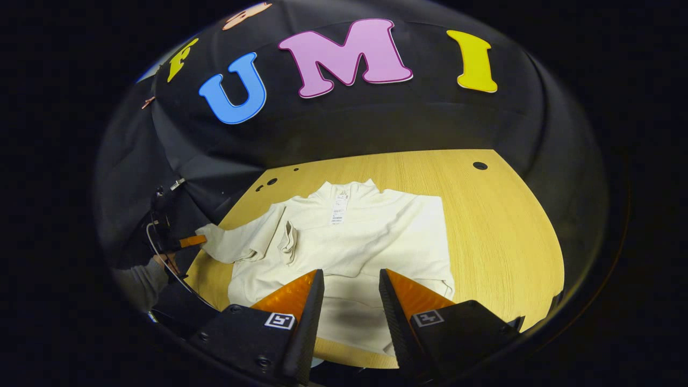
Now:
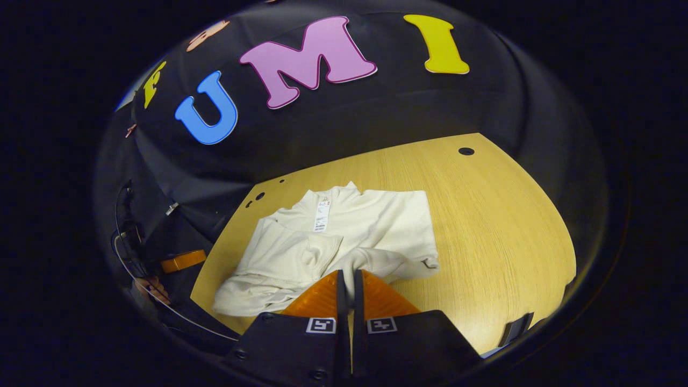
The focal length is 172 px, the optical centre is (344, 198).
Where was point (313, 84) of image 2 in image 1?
[348, 80]
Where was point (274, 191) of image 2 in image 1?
[288, 178]
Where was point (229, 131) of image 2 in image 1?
[253, 114]
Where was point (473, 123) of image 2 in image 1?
[489, 140]
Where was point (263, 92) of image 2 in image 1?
[297, 80]
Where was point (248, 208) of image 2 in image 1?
[258, 192]
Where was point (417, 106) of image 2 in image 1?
[442, 116]
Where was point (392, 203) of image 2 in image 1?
[410, 205]
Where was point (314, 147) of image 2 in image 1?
[335, 140]
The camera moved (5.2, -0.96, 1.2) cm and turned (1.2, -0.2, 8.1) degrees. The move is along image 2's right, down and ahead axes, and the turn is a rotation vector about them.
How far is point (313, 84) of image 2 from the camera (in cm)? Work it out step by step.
Match in image 1: (348, 80)
Lens distortion: too large to triangulate
Depth by eye ~ 40.8 cm
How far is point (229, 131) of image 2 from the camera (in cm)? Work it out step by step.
Match in image 1: (253, 114)
Lens distortion: too large to triangulate
Depth by eye ~ 50.8 cm
